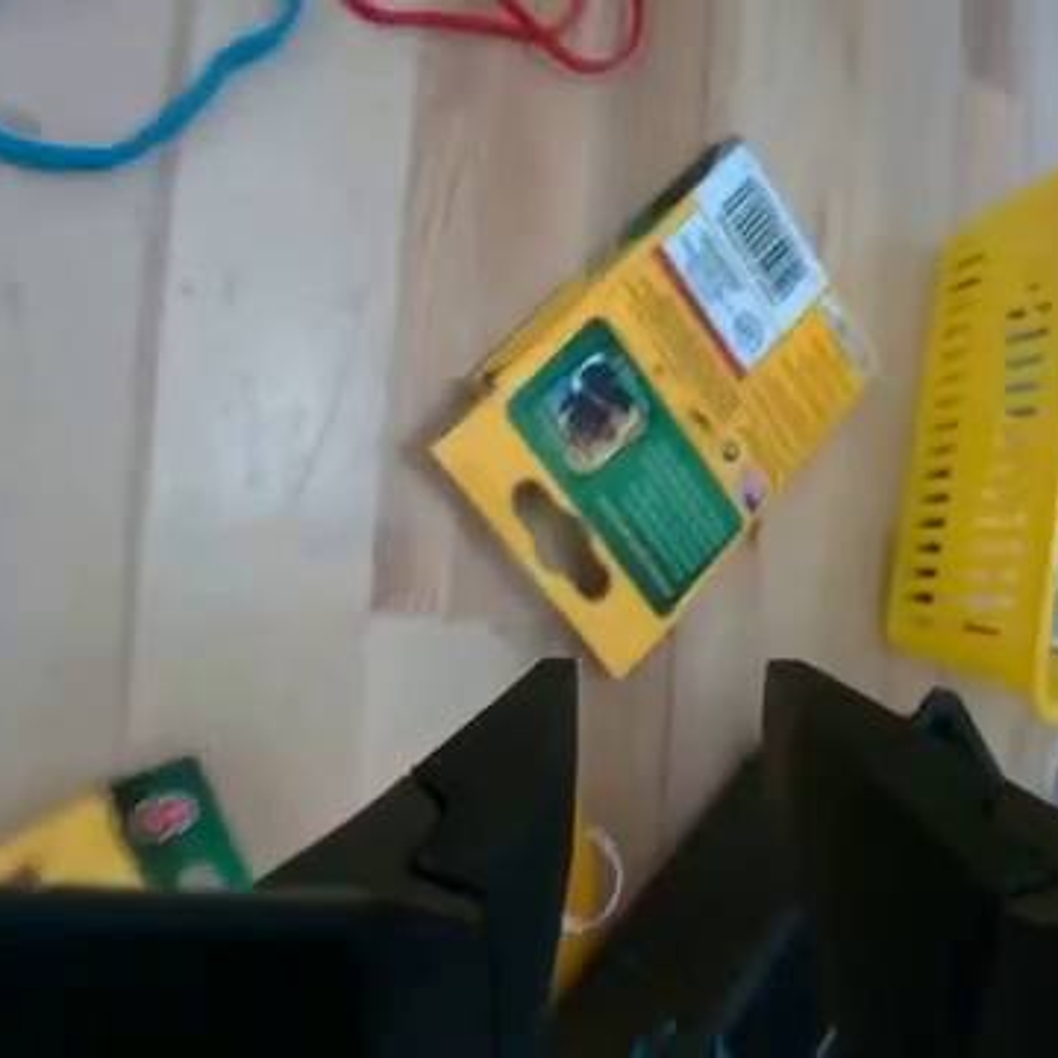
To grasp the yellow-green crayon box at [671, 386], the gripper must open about 2.9 in.
